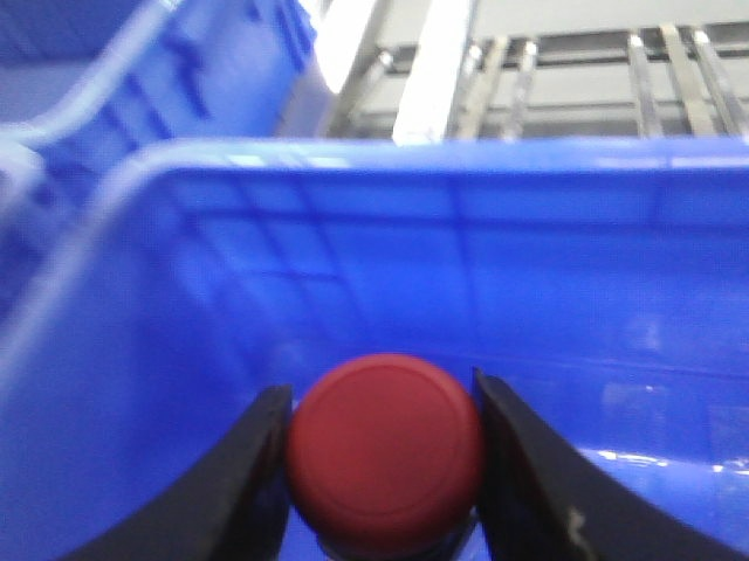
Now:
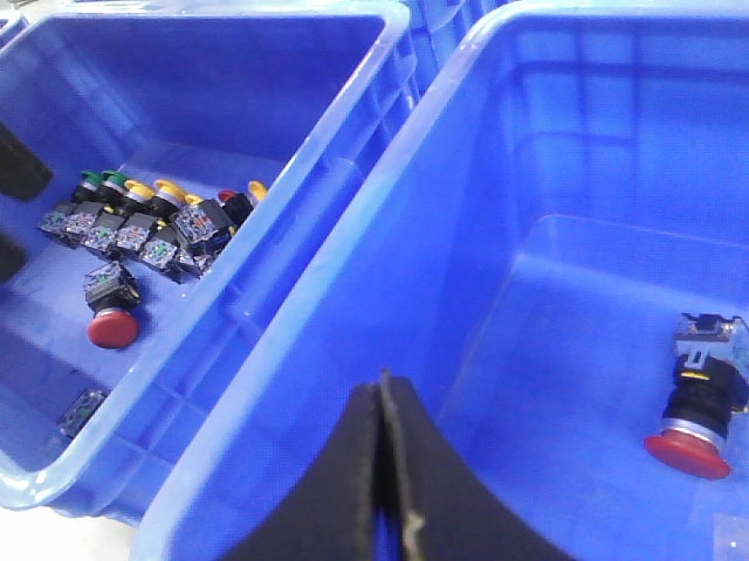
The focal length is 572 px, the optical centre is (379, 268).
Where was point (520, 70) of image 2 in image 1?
[190, 220]
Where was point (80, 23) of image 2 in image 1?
out of view
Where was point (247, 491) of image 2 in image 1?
out of view
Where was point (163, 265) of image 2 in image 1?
out of view
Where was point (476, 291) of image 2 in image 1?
hidden
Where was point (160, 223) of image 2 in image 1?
out of view
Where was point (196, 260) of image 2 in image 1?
out of view
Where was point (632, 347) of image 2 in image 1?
hidden
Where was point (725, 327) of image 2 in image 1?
hidden
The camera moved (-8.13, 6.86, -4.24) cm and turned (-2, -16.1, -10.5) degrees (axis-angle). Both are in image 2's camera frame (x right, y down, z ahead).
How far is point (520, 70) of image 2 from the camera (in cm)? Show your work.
Match in image 1: (190, 220)
Lens distortion: small
With the camera's turn undone = (190, 220) rotated by (2, 16.1, 10.5) degrees = (369, 185)
Shift in x = 369 − 520 = -151 px
Pixels from centre = 369 − 379 = -10 px
Depth = (focal length × move right − pixels from centre × move ahead) / shift = (572 × (-8.13) − (-10) × (-4.24)) / (-151) = (-4650.36 − 42.4) / (-151) = -4692.76 / (-151) = 31.1 cm
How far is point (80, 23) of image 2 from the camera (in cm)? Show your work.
Match in image 1: out of view, so can't triangulate
Depth ≈ 51.8 cm
